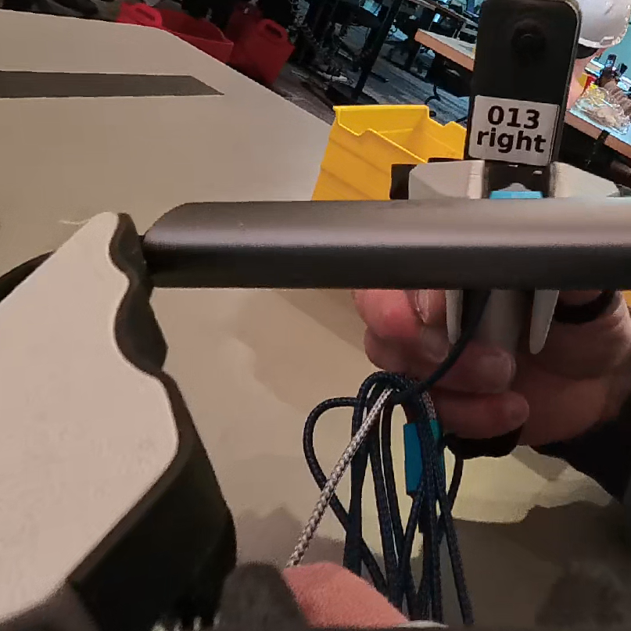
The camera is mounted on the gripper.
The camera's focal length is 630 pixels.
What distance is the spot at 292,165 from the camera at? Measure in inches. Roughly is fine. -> 25 in
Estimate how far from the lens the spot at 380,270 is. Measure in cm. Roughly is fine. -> 12 cm
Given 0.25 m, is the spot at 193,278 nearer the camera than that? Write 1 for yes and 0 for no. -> 1
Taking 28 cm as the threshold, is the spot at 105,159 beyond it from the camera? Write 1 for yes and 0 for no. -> 1
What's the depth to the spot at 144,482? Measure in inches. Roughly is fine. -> 3 in
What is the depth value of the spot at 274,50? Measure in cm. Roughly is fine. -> 346 cm
